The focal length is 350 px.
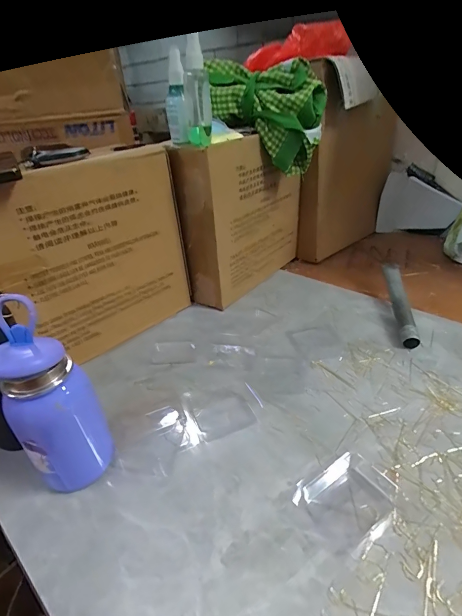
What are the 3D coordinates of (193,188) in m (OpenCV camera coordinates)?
(-0.056, -0.181, 0.528)

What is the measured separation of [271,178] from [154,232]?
24.0 cm

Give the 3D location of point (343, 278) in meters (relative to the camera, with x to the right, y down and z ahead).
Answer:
(0.244, -0.063, 0.755)

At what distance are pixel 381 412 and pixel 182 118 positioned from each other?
49.1 cm

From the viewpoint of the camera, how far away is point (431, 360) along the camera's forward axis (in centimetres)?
49.1

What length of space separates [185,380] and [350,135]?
0.568 metres

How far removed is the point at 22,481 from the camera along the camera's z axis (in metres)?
0.378

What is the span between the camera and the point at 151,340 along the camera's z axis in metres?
0.572

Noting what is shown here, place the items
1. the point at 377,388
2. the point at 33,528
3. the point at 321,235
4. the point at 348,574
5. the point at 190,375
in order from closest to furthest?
the point at 348,574
the point at 33,528
the point at 377,388
the point at 190,375
the point at 321,235

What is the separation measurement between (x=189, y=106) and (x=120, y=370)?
1.309 ft

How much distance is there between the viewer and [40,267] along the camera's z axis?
462mm

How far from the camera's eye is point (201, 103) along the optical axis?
504 millimetres

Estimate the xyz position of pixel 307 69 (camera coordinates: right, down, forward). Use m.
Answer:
(0.125, -0.387, 0.568)

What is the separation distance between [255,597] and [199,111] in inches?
22.56

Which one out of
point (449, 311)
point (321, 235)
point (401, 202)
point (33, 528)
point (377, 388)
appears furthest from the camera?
point (401, 202)

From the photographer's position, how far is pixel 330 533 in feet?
1.015

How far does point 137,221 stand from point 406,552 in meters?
0.508

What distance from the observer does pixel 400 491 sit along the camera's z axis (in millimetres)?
337

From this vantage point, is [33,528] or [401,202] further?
[401,202]

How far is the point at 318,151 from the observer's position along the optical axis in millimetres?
674

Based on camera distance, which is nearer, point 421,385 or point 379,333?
point 421,385

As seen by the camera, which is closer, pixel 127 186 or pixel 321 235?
pixel 127 186

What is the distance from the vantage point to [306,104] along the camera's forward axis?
21.08 inches
